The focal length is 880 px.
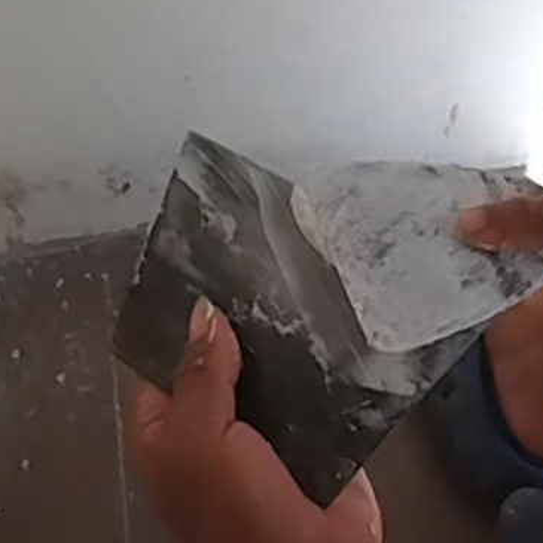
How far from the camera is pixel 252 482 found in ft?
1.023

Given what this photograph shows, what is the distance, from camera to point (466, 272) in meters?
0.327

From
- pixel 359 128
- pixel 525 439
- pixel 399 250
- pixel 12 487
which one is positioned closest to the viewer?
pixel 399 250

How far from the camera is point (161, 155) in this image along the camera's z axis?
76.4cm

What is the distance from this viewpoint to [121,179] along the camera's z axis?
0.787 metres

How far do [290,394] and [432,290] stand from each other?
6.6cm

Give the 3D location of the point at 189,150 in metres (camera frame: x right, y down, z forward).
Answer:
(-0.035, -0.052, 0.376)

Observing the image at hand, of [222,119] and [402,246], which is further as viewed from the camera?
[222,119]

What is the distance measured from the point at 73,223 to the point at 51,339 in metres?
0.116

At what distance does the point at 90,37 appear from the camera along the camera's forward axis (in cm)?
66.7

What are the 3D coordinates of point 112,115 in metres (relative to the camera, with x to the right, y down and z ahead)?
(-0.133, -0.130, 0.729)

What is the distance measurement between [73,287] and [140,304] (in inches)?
18.35

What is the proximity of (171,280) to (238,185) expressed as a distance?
49 mm

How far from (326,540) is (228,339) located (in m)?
0.081

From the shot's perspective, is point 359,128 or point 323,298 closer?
point 323,298

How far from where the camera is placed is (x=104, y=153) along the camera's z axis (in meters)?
0.765

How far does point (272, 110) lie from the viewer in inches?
29.75

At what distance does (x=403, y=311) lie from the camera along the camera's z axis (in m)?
0.317

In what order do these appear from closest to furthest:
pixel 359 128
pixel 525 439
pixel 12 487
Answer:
pixel 525 439, pixel 12 487, pixel 359 128

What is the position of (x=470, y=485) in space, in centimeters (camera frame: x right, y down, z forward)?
(14.5, 15.5, 65.1)

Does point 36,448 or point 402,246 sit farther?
point 36,448

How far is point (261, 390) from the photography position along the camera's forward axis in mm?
341

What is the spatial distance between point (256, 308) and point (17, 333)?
1.649 ft
